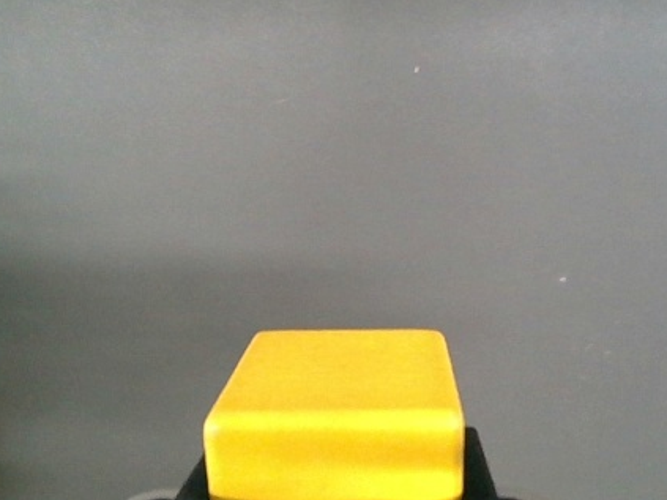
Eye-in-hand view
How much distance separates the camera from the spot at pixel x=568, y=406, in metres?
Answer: 0.592 metres
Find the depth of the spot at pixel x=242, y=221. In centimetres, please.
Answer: 60.2 centimetres
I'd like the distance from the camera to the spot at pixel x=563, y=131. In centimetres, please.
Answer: 53.0 centimetres
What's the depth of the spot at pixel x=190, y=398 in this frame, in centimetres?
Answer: 66.0 centimetres
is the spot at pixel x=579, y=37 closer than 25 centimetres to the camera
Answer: No
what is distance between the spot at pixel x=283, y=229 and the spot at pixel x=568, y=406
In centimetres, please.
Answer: 33.2 centimetres
